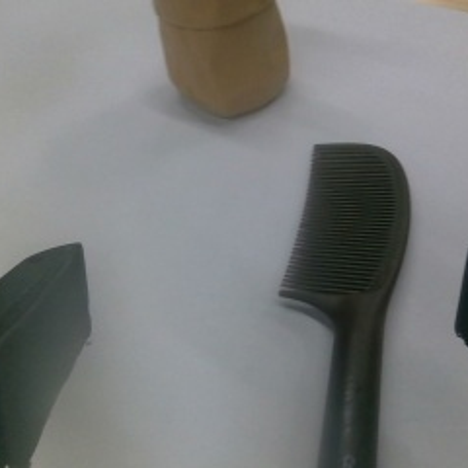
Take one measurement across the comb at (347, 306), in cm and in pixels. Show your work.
Real size: about 4.4 cm
Edge pixels: (282, 297), (384, 311)
Size in pixels = sqrt((384 - 282)^2 + (311 - 297)^2) = 103 px
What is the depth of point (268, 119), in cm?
26.9
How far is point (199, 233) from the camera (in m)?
0.222
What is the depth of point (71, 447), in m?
0.166
